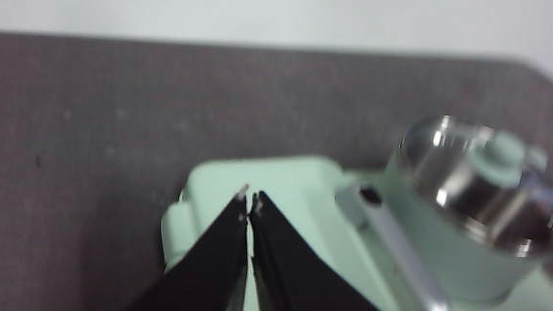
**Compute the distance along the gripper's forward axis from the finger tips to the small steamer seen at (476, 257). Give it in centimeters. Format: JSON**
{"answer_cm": 19}

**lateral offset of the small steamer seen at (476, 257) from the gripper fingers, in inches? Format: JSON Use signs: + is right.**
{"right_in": 7}

